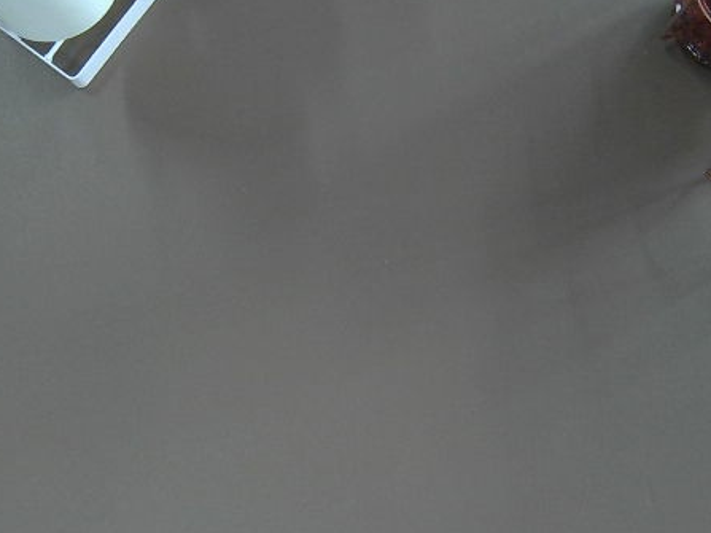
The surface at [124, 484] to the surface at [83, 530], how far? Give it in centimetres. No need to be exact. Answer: roughly 4 cm
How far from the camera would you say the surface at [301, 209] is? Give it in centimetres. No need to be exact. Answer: roughly 45 cm
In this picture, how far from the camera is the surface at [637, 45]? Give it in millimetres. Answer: roughly 459 mm
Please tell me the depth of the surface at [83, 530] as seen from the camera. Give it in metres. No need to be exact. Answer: roughly 0.43 m
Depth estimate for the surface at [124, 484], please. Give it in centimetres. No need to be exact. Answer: roughly 43 cm
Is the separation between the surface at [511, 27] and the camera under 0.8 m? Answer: yes
